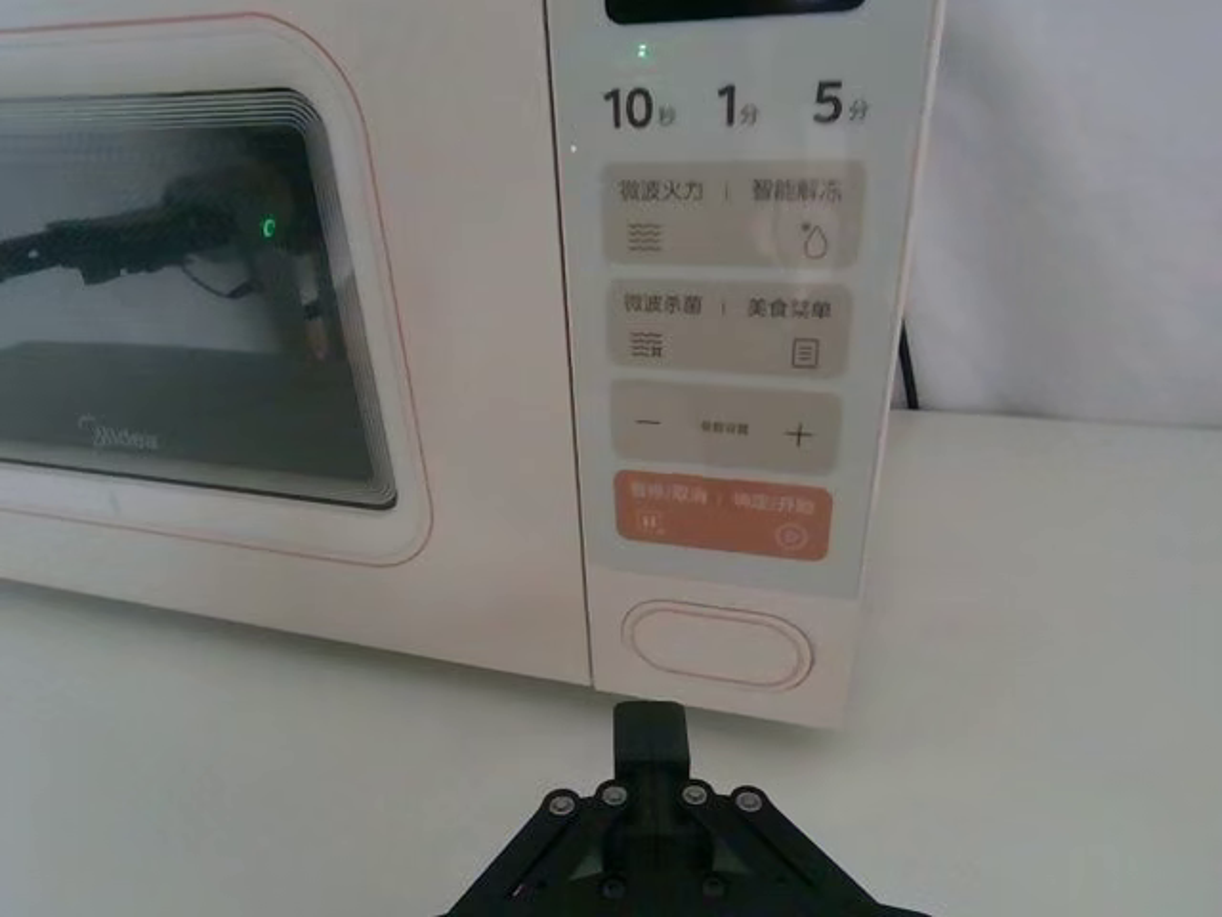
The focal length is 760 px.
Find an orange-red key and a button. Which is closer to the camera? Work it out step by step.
Orange-red key: at (724, 512), depth: about 20.3 cm
Button: at (724, 640), depth: about 22.3 cm
Depths: 20.3 < 22.3
Closer to the camera: orange-red key
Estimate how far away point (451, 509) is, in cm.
23.0
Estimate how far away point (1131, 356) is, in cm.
42.4
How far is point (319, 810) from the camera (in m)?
0.23
